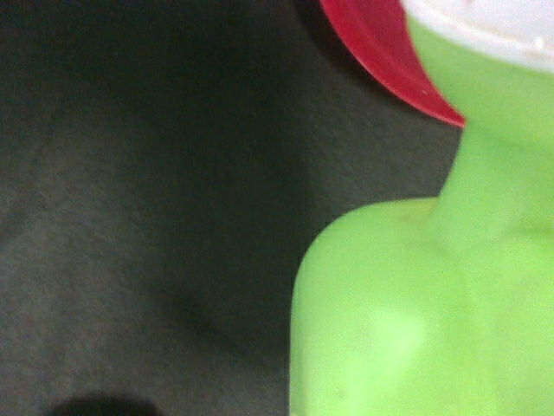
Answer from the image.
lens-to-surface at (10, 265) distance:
24.0cm
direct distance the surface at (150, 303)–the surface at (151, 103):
9.0cm
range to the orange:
Orange not found
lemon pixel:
Not visible
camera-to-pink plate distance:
22.6cm
